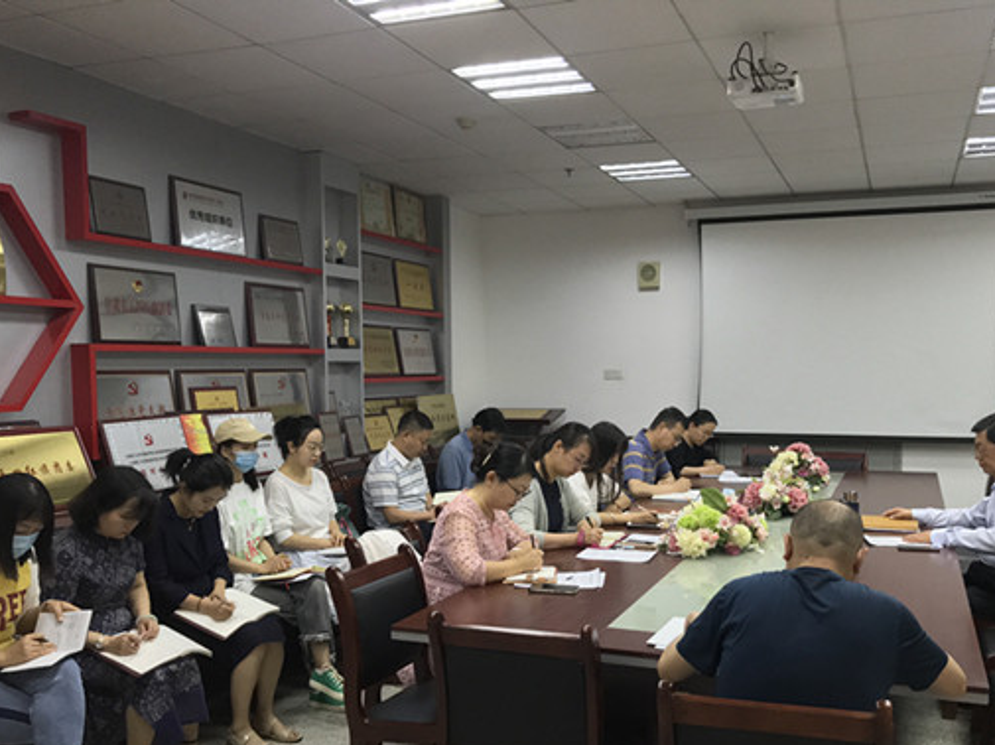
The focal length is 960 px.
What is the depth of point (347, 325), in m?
6.61
